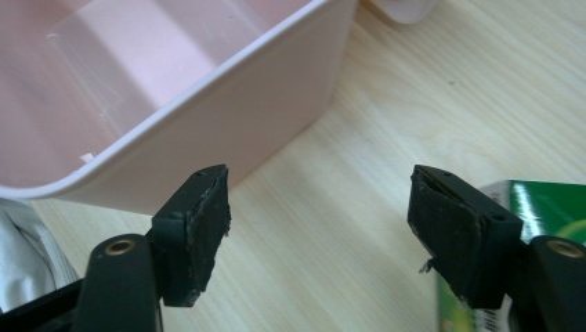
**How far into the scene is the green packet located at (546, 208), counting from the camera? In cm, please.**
13.2 centimeters

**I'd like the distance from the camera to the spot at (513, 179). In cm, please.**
21.4 centimeters

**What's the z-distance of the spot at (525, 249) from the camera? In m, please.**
0.066 meters

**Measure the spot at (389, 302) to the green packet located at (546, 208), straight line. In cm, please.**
10.5 centimeters

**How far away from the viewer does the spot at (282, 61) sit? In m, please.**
0.112 meters

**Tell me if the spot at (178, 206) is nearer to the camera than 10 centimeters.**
yes

